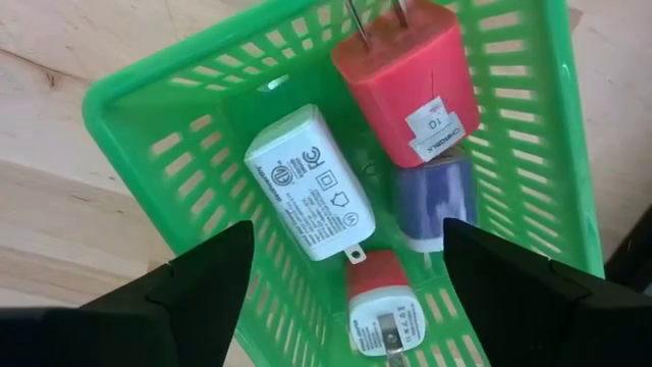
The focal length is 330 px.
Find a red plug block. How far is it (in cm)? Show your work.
Pixel: (403, 71)
Edge pixels: (364, 112), (464, 54)
Size in the image = √((464 − 364)² + (112 − 54)²) = 116 px
Physical size ≈ 3.2 cm
Depth = focal length × physical size / size in the image = 330 × 3.2 / 116 = 9.1 cm
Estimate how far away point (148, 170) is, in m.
0.088
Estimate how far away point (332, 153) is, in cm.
10.4
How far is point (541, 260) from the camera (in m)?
0.072
